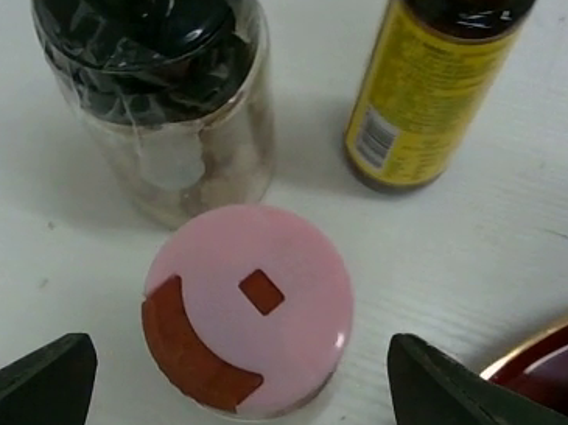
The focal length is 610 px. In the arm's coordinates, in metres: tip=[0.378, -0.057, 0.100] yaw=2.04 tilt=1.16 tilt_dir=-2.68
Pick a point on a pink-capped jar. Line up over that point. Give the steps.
Pink-capped jar: at (248, 307)
Where the gripper would land: (238, 348)
Gap right in the picture ≈ 0.002 m
Gap up in the picture ≈ 0.004 m
Picture right, in the arm's axes = (cos(yaw), sin(yaw)) = (cos(2.04), sin(2.04)) = (-0.452, 0.892)
Picture up, in the arm's axes = (-sin(yaw), cos(yaw)) = (-0.892, -0.452)
Move = gap right × picture right + gap up × picture up = 0.002 × (-0.452, 0.892) + 0.004 × (-0.892, -0.452) = (-0.004, 0.000) m
New position = tip + move = (0.378, -0.057) + (-0.004, 0.000) = (0.374, -0.057) m
Distance to move = √((-0.004)² + 0.000²) = 0.004 m
Lined up before moving (within 0.02 m)? 0.004 < 0.02, so yes
